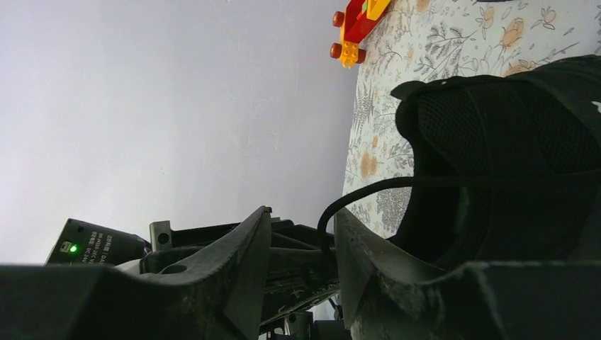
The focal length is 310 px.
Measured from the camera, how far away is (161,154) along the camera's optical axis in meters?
0.703

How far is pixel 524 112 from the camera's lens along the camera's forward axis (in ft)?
0.386

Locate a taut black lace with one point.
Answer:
[368, 188]

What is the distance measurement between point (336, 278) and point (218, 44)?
0.632 m

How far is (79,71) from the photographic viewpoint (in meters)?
0.638

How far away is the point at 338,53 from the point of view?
56.2 centimetres

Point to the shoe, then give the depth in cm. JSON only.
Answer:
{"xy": [510, 156], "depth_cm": 11.6}

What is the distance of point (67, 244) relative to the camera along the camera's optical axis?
0.635ft

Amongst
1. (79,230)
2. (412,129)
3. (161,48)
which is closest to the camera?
(412,129)

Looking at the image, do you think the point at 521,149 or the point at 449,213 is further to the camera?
the point at 449,213

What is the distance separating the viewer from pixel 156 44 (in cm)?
64.3

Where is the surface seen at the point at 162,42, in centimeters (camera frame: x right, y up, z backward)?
(-29.8, 27.8, -64.3)

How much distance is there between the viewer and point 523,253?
0.399ft

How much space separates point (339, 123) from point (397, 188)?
36.1cm

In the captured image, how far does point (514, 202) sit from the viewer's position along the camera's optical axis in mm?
117

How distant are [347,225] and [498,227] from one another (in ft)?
0.202

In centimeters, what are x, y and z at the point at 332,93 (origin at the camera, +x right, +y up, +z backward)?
(6.6, 18.4, -70.9)

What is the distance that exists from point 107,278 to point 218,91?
0.697 m

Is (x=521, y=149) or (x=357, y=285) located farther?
(x=521, y=149)
